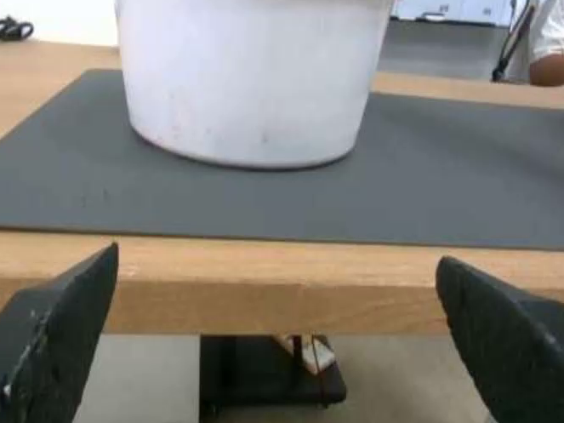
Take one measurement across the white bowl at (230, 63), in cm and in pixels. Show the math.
True size: about 18.5 cm
Edge pixels: (121, 51), (370, 79)
Size in the image = sqrt((370 - 121)^2 + (79 - 51)^2) = 251 px
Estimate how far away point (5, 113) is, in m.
0.369
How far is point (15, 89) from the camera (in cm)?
43.6
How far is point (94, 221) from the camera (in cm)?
22.9
